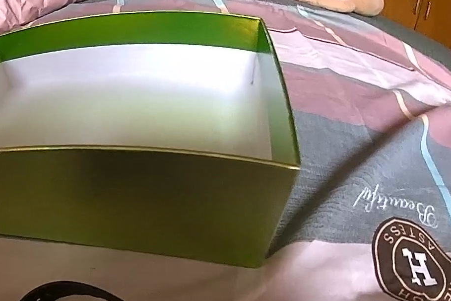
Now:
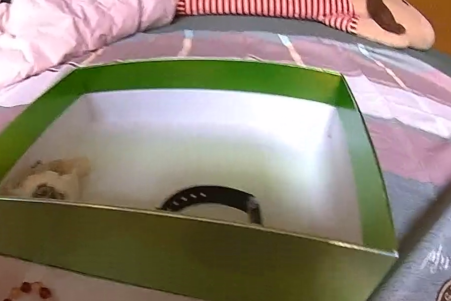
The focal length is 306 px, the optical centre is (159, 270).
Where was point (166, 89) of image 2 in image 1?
[80, 49]
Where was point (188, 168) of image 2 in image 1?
[97, 121]
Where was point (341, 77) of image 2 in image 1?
[260, 22]
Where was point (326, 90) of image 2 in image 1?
[246, 35]
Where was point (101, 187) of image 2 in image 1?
hidden
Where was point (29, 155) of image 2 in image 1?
out of view
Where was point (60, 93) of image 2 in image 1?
out of view
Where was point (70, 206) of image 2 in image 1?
out of view
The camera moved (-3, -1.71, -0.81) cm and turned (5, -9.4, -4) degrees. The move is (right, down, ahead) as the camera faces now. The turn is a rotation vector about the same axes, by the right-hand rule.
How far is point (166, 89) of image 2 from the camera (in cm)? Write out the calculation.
Match in image 1: (80, 49)
Lens distortion: too large to triangulate
Estimated depth ≈ 27.2 cm
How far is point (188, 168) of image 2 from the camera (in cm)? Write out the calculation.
Match in image 1: (97, 121)
Lens distortion: too large to triangulate
Estimated depth ≈ 25.5 cm
